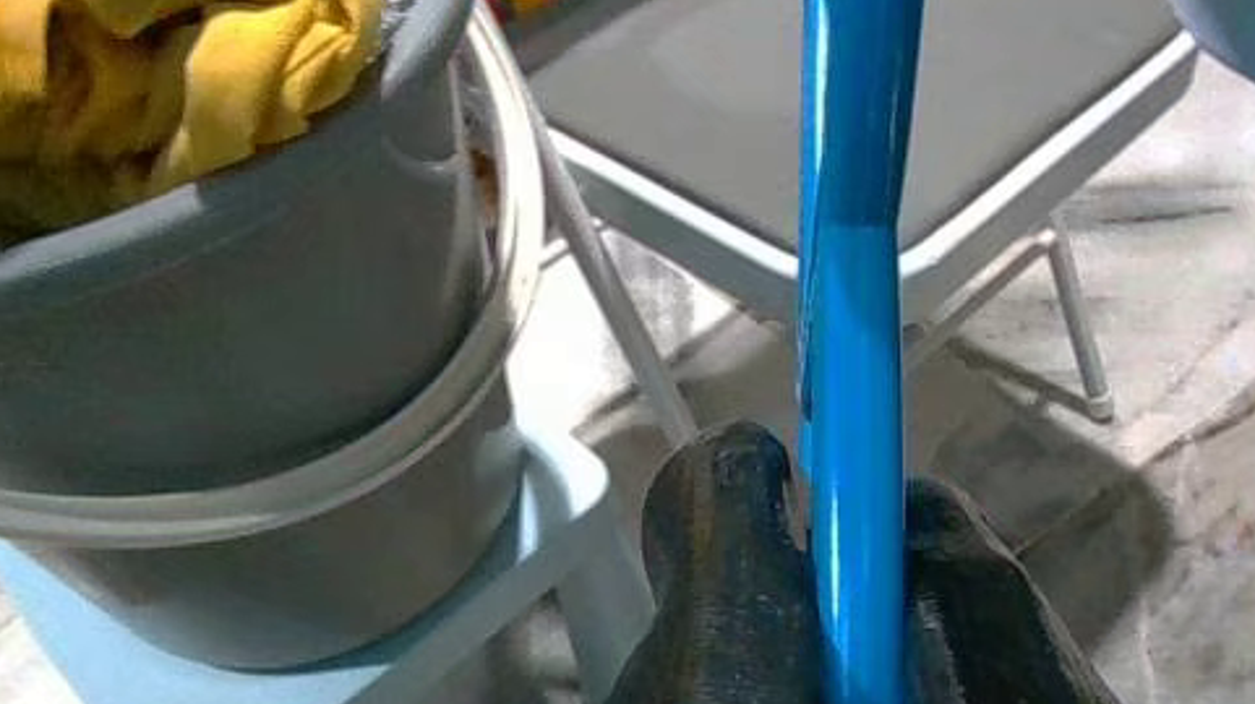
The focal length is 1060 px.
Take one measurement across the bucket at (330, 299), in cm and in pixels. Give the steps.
Physical size ≈ 27.2 cm
Endpoints: (33, 552), (529, 132)
Size in pixels = √((529 - 33)² + (552 - 132)²) = 650 px
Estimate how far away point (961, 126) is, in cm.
60.7
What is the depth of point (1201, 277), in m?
1.11
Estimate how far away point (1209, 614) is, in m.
0.88
